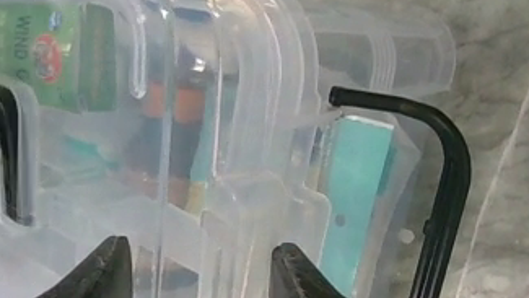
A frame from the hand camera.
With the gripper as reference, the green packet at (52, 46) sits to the left.
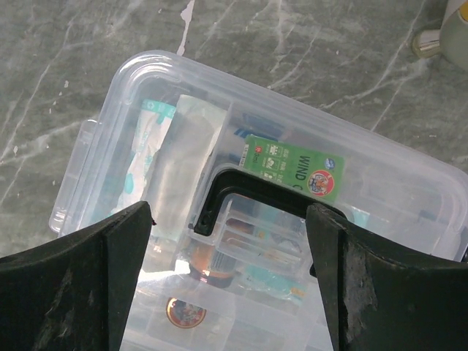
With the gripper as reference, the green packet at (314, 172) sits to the right.
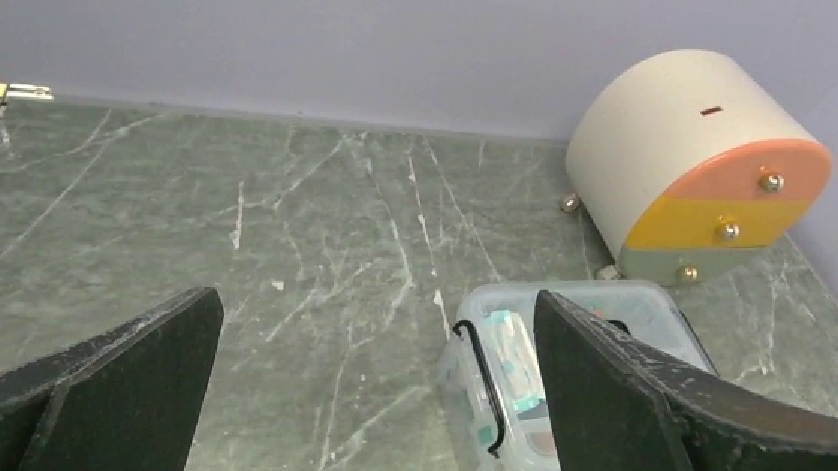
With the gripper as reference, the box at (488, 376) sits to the right.
